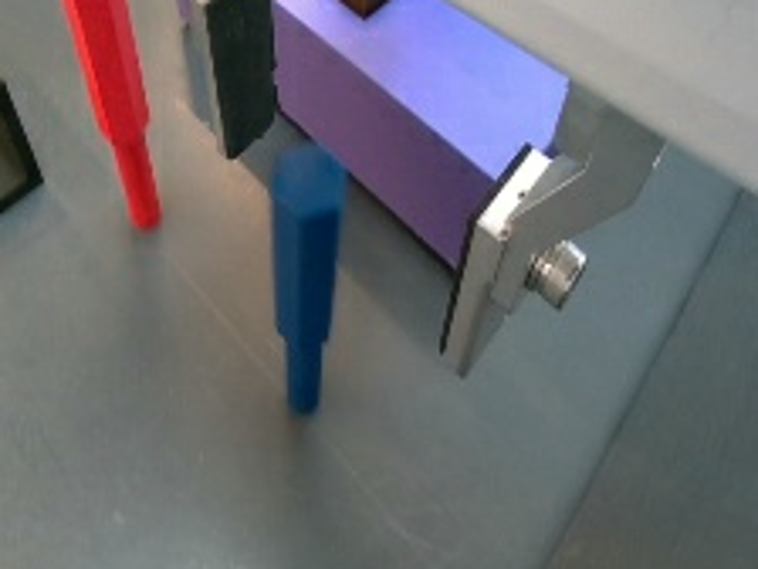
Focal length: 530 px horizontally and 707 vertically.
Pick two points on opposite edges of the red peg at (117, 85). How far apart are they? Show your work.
Real span ~ 2.1 cm
Edges: (88, 93), (140, 79)
Apparent span = sqrt((140 - 88)**2 + (93 - 79)**2) = 54 px
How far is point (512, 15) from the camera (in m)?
0.070
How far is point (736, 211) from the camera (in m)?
0.276
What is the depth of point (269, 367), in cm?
23.9
